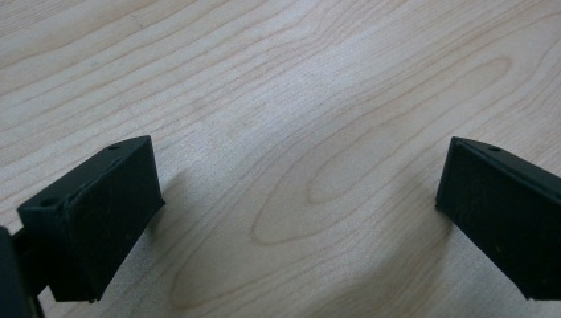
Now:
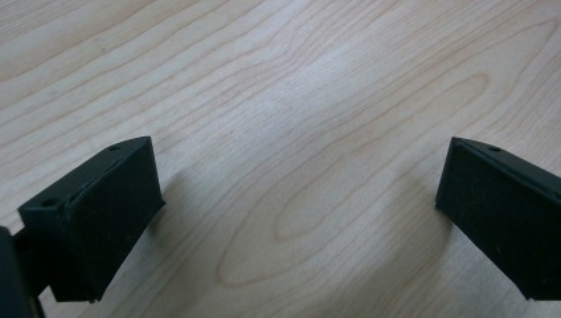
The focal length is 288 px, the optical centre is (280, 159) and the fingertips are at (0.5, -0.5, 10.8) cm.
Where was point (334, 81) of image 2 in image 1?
[362, 60]
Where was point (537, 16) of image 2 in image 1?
[558, 5]
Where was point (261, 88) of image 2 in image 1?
[292, 64]
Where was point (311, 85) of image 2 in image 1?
[340, 63]
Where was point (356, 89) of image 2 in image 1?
[384, 67]
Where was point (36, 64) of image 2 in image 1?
[77, 37]
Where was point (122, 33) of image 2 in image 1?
[159, 11]
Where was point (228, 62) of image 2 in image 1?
[260, 40]
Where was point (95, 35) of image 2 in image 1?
[133, 11]
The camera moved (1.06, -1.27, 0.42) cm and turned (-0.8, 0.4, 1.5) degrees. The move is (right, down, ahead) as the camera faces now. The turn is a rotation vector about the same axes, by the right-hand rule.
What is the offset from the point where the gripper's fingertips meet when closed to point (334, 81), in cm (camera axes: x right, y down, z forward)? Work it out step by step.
Match in image 1: (362, 60)
Lens distortion: small
Without the rotation = (362, 60) rotated by (0.8, -0.4, -1.5) degrees = (358, 54)
Disparity in y = 54 − 81 = -27 px
Pixels from centre = 54 − 159 = -105 px
Depth = (focal length × move down − pixels from centre × move ahead) ÷ disparity = (288 × (-1.27) − (-105) × 0.42) ÷ (-27) = (-365.76 − (-44.1)) ÷ (-27) = -321.66 ÷ (-27) = 11.9 cm
Right of the camera = (x − centre x) × depth ÷ focal length = (334 − 280) × 11.9 ÷ 288 = 2.2 cm
Down from the camera = (y − centre y) × depth ÷ focal length = (81 − 159) × 11.9 ÷ 288 = -3.2 cm
From the fingertips = (right, down, depth) − fingertips = (2.2, -3.2, 11.9) − (0.5, -0.5, 10.8) = (1.7, -2.7, 1.1) cm
Would the fingertips close on that exact spot? no
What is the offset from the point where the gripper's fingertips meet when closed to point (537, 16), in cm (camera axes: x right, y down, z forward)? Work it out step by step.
Match in image 1: (558, 5)
Lens distortion: small
Without the rotation = (558, 5) rotated by (0.8, -0.4, -1.5) degrees = (552, -6)
Disparity in y = -6 − 16 = -22 px
Pixels from centre = -6 − 159 = -165 px
Depth = (focal length × move down − pixels from centre × move ahead) ÷ disparity = (288 × (-1.27) − (-165) × 0.42) ÷ (-22) = (-365.76 − (-69.3)) ÷ (-22) = -296.46 ÷ (-22) = 13.5 cm
Right of the camera = (x − centre x) × depth ÷ focal length = (537 − 280) × 13.5 ÷ 288 = 12.0 cm
Down from the camera = (y − centre y) × depth ÷ focal length = (16 − 159) × 13.5 ÷ 288 = -6.7 cm
From the fingertips = (right, down, depth) − fingertips = (12.0, -6.7, 13.5) − (0.5, -0.5, 10.8) = (11.5, -6.2, 2.7) cm
Would the fingertips close on that exact spot? no
